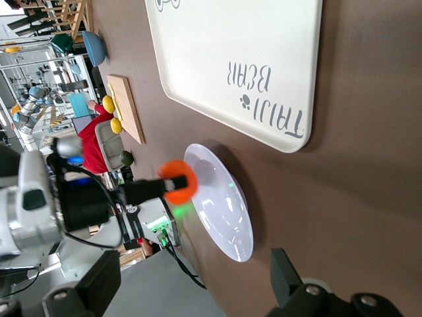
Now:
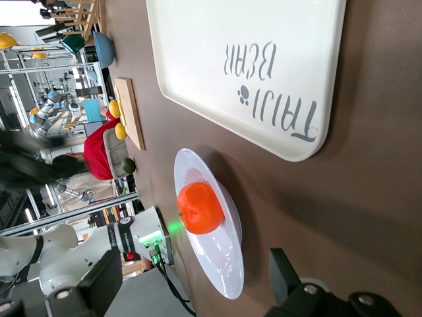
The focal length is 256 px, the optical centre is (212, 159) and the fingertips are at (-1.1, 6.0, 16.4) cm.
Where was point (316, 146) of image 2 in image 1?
[304, 142]
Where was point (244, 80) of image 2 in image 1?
[246, 91]
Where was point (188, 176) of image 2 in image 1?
[198, 166]
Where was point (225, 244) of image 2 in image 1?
[234, 220]
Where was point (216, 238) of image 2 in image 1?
[225, 216]
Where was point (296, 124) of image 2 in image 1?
[288, 125]
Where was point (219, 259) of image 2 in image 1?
[229, 233]
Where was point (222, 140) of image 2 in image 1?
[227, 136]
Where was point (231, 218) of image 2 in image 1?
[241, 198]
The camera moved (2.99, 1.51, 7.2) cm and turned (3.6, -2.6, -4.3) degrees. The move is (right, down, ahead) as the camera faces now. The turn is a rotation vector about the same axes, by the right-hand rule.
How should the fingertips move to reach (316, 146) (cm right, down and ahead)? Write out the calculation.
In image 1: (304, 142)
Lens distortion: small
Without the rotation = (304, 142) rotated by (-3.6, 2.6, 4.3) degrees = (318, 165)
Shift in y = 165 - 146 = 19 px
Pixels from centre = 165 - 159 = 6 px
Depth = (focal length · move down - pixels from centre · move ahead) / shift = (256 · 1.51 - 6 · 7.2) / 19 = (386.56 - 43.2) / 19 = 343.36 / 19 = 18.1 cm
Right of the camera = (x - centre x) · depth / focal length = (316 - 212) · 18.1 / 256 = 7.4 cm
Down from the camera = (y - centre y) · depth / focal length = (146 - 159) · 18.1 / 256 = -0.9 cm
From the fingertips = (right, down, depth) - fingertips = (7.4, -0.9, 18.1) - (-1.1, 6.0, 16.4) = (8.5, -6.9, 1.7) cm
Between the fingers? no
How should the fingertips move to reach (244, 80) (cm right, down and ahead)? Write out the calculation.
In image 1: (246, 91)
Lens distortion: small
Without the rotation = (246, 91) rotated by (-3.6, 2.6, 4.3) degrees = (262, 111)
Shift in y = 111 - 80 = 31 px
Pixels from centre = 111 - 159 = -48 px
Depth = (focal length · move down - pixels from centre · move ahead) / shift = (256 · 1.51 - (-48) · 7.2) / 31 = (386.56 - (-345.6)) / 31 = 732.16 / 31 = 23.6 cm
Right of the camera = (x - centre x) · depth / focal length = (244 - 212) · 23.6 / 256 = 3.0 cm
Down from the camera = (y - centre y) · depth / focal length = (80 - 159) · 23.6 / 256 = -7.3 cm
From the fingertips = (right, down, depth) - fingertips = (3.0, -7.3, 23.6) - (-1.1, 6.0, 16.4) = (4.1, -13.3, 7.2) cm
Between the fingers? no
